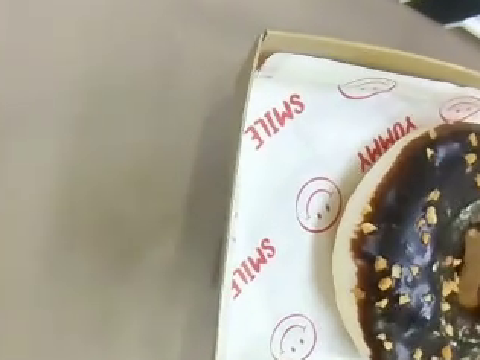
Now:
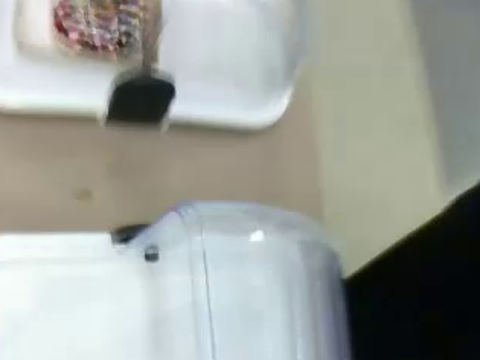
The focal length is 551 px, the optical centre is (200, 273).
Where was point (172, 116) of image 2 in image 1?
[463, 23]
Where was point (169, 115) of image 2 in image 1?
[462, 22]
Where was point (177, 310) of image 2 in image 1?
hidden
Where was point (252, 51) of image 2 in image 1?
out of view
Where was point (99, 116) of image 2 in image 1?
out of view
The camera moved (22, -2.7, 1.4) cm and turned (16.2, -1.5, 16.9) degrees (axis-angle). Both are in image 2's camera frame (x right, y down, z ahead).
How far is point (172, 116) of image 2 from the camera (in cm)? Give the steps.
In image 1: (463, 23)
Lens distortion: too large to triangulate
Estimated depth ≈ 47.6 cm
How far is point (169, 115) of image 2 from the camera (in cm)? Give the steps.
In image 1: (462, 22)
Lens distortion: too large to triangulate
Estimated depth ≈ 47.3 cm
